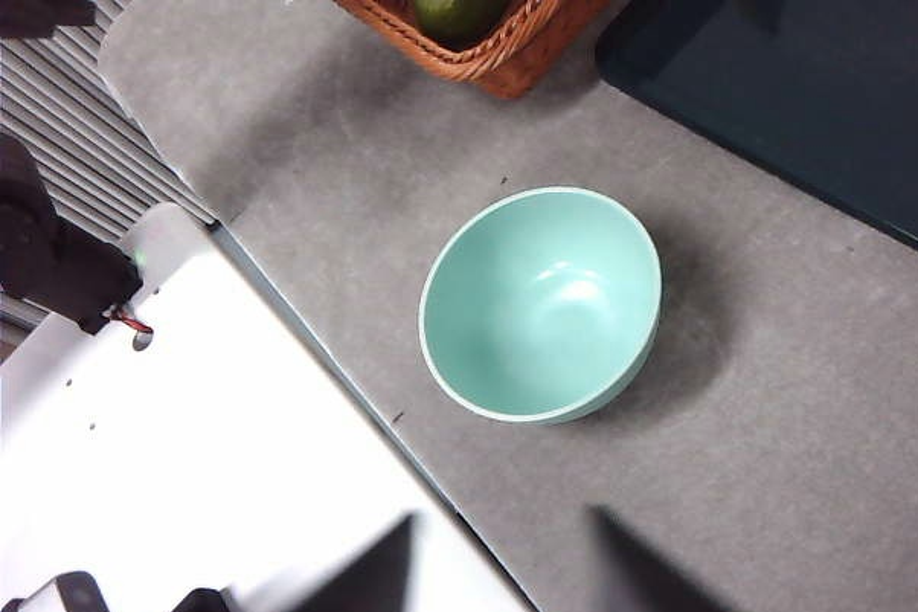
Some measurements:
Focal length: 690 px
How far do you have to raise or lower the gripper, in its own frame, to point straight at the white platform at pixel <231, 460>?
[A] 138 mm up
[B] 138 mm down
[B]
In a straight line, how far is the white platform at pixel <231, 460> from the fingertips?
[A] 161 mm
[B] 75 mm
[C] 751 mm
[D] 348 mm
[D]
